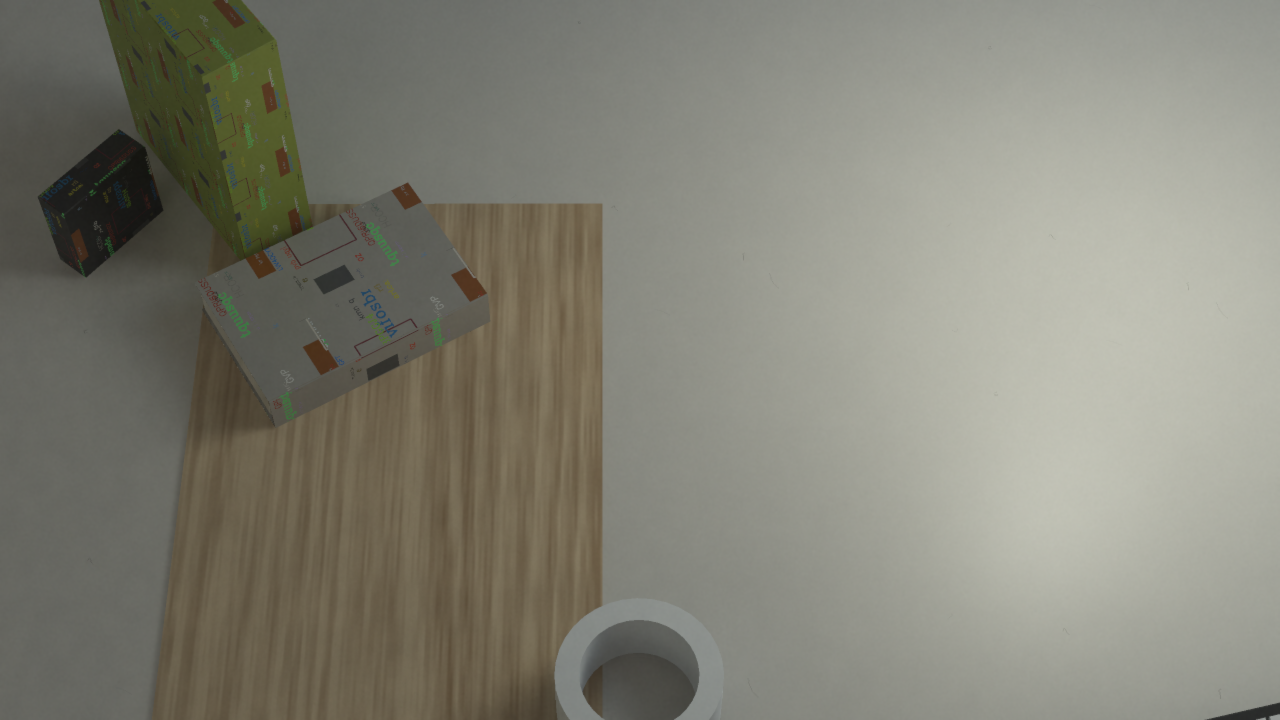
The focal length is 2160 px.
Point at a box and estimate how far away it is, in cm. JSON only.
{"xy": [101, 203], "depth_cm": 155.6}
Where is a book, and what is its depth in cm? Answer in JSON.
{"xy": [343, 303], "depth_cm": 153.7}
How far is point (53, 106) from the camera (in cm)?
168.1
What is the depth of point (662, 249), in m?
1.610
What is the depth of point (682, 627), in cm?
138.2
